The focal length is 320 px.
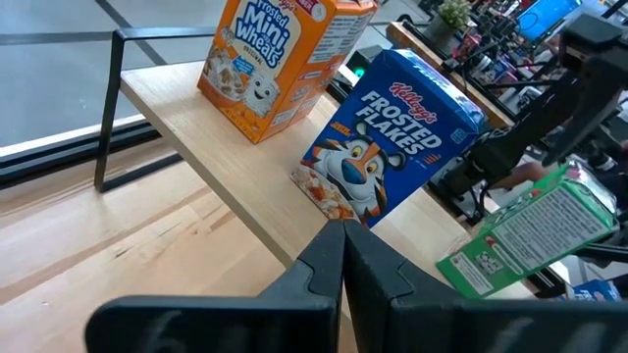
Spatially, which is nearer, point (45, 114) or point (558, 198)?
point (558, 198)

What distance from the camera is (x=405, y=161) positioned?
0.653ft

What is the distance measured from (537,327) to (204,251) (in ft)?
1.142

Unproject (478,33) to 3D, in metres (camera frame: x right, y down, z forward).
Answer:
(0.883, -0.792, 1.711)

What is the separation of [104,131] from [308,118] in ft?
0.616

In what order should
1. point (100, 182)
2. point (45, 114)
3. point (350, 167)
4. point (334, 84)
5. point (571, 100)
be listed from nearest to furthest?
point (350, 167)
point (100, 182)
point (571, 100)
point (334, 84)
point (45, 114)

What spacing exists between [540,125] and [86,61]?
184.9 cm

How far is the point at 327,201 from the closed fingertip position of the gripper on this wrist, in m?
0.134

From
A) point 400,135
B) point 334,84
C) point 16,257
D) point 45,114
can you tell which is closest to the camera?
point 400,135

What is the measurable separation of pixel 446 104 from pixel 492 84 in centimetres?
184.6

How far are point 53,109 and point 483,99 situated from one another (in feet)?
6.445

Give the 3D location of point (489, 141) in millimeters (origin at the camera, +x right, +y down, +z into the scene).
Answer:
(319, -70, 582)

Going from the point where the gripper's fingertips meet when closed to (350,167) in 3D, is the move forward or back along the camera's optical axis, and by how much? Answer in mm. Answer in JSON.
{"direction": "forward", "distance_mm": 112}

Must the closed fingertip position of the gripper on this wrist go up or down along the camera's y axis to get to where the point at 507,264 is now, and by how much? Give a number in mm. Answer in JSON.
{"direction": "down", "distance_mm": 47}

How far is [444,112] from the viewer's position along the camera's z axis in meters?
0.177

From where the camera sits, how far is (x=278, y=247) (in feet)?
0.707

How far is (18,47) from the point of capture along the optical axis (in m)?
1.377

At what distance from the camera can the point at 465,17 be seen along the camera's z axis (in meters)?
1.797

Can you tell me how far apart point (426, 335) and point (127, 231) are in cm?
34.1

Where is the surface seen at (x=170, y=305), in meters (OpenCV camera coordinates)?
(-0.016, 0.014, 0.034)

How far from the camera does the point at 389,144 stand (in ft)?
0.659

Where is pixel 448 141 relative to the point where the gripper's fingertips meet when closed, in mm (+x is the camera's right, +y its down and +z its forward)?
(66, -41, 71)

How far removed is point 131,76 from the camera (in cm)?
23.9

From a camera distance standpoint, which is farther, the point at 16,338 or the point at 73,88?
the point at 73,88

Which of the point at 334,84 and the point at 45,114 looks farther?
the point at 45,114

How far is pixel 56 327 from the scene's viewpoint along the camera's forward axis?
0.243m

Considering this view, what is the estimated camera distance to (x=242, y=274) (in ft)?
1.152
